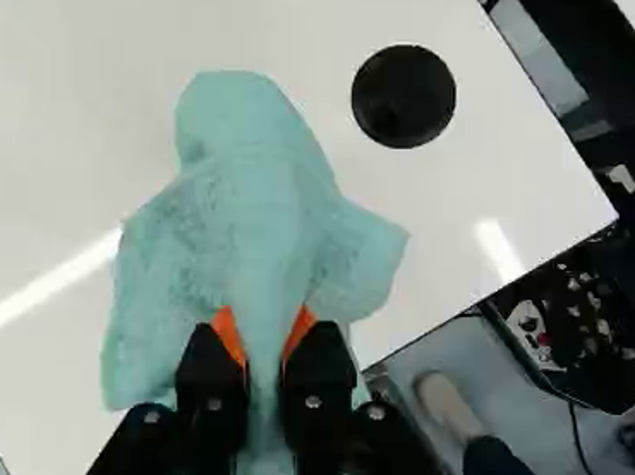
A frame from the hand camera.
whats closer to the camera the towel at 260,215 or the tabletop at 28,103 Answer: The towel
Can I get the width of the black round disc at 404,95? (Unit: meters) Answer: 0.088 meters
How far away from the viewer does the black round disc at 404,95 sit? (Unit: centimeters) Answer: 35.0 centimeters
